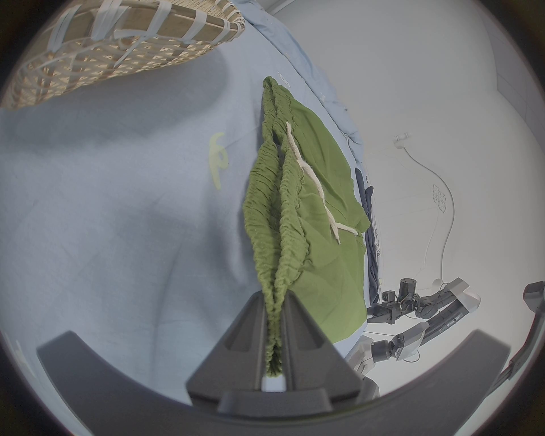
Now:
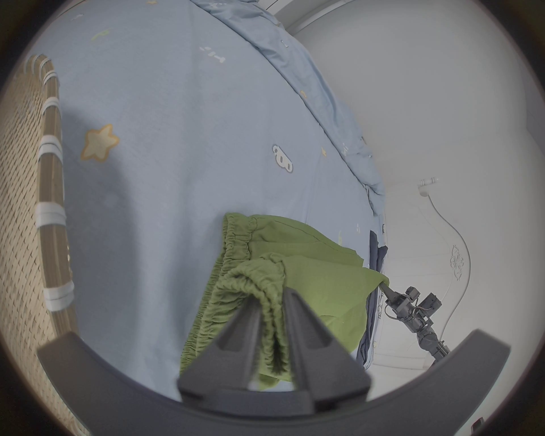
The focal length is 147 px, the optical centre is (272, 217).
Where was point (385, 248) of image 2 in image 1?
[371, 188]
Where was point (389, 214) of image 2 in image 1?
[370, 167]
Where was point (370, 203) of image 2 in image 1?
[351, 151]
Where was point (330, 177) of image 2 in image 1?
[315, 107]
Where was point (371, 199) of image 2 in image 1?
[352, 147]
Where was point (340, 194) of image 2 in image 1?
[324, 121]
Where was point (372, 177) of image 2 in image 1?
[349, 125]
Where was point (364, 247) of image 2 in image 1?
[352, 175]
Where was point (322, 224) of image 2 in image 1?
hidden
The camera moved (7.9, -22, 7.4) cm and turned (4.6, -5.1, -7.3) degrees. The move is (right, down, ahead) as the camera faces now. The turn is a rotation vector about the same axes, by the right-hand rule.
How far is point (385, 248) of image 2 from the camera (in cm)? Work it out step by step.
Match in image 1: (371, 188)
Lens distortion: too large to triangulate
Depth ≈ 71.5 cm
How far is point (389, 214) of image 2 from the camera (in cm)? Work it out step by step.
Match in image 1: (370, 167)
Lens distortion: too large to triangulate
Depth ≈ 103.6 cm
